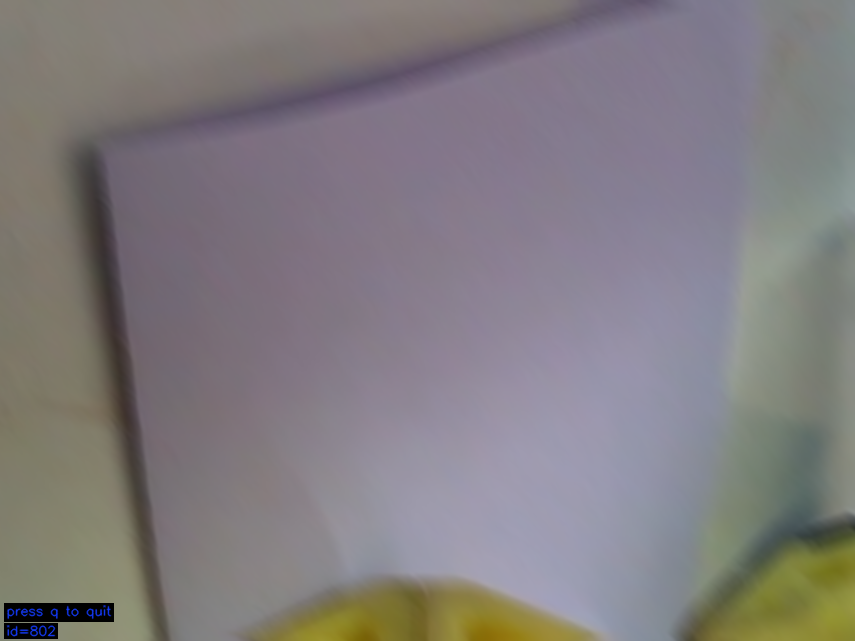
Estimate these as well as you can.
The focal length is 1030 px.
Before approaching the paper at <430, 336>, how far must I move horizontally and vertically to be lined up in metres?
To center the paper at <430, 336> on the tool axis, the gripper moves 0.001 m right and 0.024 m up.

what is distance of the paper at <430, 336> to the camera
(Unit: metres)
The scene depth at the paper at <430, 336> is 0.095 m.

